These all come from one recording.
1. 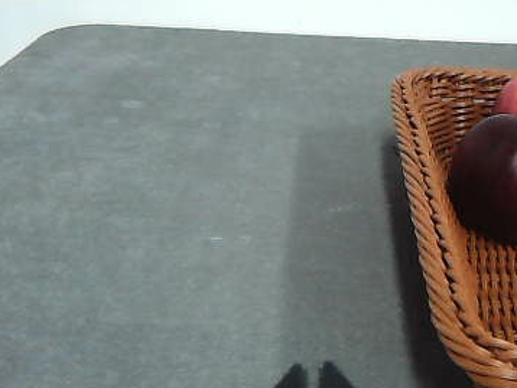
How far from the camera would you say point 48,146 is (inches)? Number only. 18.3
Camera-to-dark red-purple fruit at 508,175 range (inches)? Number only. 12.6
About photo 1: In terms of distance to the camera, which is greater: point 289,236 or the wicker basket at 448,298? point 289,236
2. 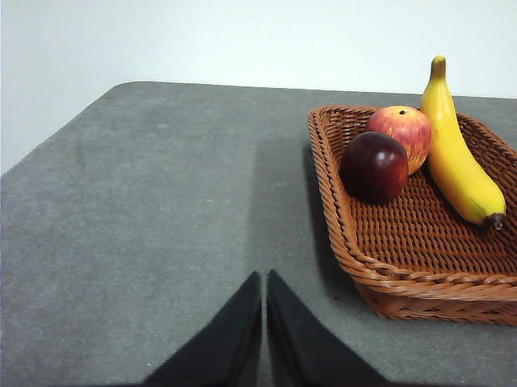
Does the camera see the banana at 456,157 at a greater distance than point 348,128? Nope.
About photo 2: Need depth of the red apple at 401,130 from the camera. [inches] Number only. 14.3
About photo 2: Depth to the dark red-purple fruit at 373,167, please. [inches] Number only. 12.9
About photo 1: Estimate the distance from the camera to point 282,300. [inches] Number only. 12.6
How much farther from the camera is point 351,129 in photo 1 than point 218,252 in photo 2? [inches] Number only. 7.5
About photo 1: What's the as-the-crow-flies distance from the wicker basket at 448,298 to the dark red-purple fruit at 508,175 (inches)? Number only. 4.7
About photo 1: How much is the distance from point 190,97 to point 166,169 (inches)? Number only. 5.0
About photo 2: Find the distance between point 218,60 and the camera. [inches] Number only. 26.2
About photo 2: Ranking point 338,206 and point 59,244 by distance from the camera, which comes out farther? point 59,244
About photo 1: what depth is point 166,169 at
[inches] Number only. 17.1
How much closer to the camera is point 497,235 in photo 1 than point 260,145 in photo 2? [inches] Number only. 5.3
